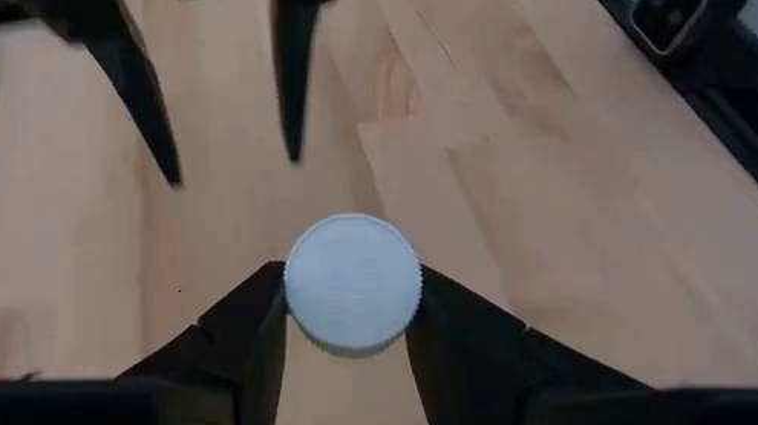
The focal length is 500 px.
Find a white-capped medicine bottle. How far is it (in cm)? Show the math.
Position in the image: (349, 280)
Opposite edges: (303, 233), (403, 332)
Size in pixels = √((403 − 303)² + (332 − 233)²) = 141 px
Actual size ≈ 2.7 cm
Distance from the camera = focal length × actual size ÷ size in pixels = 500 × 2.7 ÷ 141 = 9.6 cm
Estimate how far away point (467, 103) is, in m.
0.32
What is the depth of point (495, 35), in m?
0.35
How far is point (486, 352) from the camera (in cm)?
6.7
